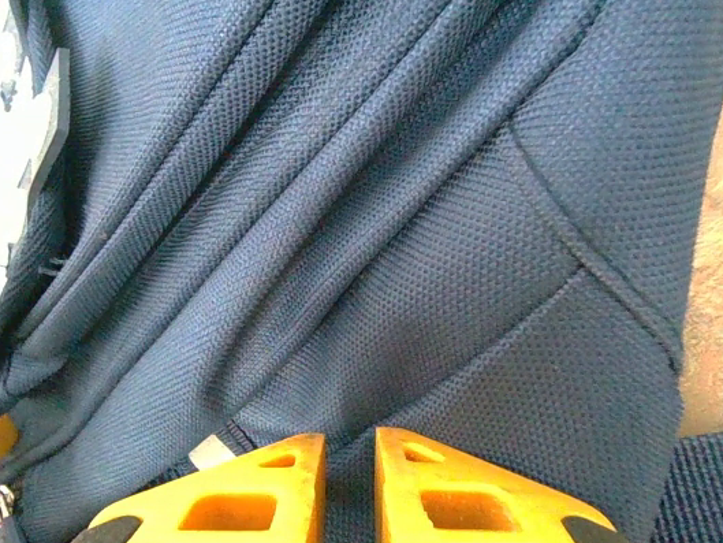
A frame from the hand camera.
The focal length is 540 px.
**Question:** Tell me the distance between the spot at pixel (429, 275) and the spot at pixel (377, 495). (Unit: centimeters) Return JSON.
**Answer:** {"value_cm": 3.5}

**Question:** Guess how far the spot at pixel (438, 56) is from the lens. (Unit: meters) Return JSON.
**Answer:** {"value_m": 0.075}

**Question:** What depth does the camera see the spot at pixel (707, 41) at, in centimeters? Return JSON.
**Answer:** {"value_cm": 6.9}

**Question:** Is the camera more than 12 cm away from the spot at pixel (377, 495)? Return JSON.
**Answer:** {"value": false}

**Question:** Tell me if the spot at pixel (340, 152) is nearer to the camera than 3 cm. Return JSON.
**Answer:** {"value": false}

